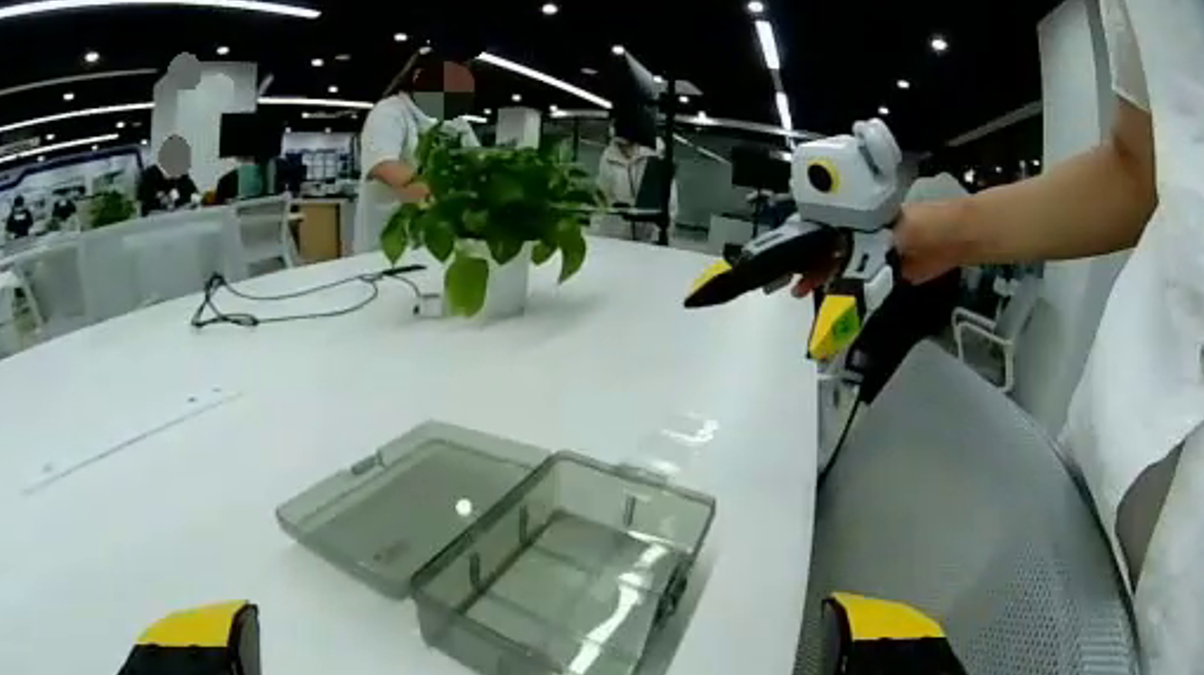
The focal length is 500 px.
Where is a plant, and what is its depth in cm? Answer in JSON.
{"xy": [501, 197], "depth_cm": 66.6}
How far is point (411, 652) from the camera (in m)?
0.229
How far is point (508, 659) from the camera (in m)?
0.194
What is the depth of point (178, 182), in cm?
279.8
